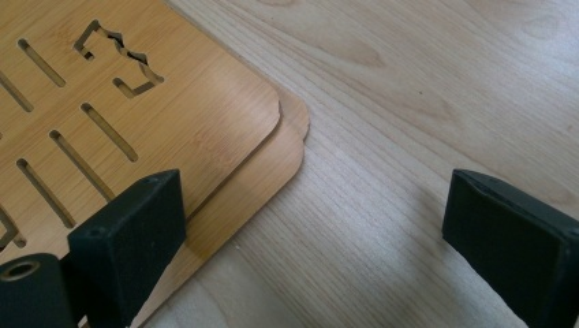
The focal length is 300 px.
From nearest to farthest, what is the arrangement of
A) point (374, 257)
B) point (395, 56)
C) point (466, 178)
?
point (466, 178) → point (374, 257) → point (395, 56)

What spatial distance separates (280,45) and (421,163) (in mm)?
76

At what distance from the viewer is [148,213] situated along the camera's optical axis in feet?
0.226

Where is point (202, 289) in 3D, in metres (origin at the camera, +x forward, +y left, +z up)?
(0.102, 0.030, -0.043)

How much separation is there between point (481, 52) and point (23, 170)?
0.613 ft

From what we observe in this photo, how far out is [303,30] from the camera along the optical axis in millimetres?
131

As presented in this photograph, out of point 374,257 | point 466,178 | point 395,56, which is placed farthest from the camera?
point 395,56

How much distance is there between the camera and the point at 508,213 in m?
0.065

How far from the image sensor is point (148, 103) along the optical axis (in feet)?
0.381

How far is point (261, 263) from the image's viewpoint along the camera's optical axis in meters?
0.103

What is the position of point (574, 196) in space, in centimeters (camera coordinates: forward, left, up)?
(10.3, -9.9, -1.1)

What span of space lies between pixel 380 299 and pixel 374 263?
0.012 m

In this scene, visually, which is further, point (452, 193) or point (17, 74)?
point (17, 74)

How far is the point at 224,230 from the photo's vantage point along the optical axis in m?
0.100

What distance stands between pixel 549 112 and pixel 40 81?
204mm

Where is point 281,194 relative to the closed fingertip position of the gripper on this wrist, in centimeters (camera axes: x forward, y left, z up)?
(-0.3, 1.1, -0.5)

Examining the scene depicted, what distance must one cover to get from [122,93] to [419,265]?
12.8 cm

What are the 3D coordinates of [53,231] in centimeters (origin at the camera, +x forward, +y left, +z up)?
(10.3, 8.2, -2.4)

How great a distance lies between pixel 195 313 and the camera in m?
0.100

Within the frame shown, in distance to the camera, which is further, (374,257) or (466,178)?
(374,257)

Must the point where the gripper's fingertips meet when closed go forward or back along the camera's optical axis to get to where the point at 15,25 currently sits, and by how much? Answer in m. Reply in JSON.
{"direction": "forward", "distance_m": 0.021}

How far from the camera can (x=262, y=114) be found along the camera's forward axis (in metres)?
0.112

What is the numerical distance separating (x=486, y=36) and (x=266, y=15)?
0.311 ft

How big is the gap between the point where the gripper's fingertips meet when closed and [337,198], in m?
0.012

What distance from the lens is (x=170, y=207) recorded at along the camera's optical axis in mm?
79

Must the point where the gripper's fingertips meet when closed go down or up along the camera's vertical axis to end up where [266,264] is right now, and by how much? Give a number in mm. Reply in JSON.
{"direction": "down", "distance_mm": 28}

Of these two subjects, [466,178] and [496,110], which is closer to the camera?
[466,178]
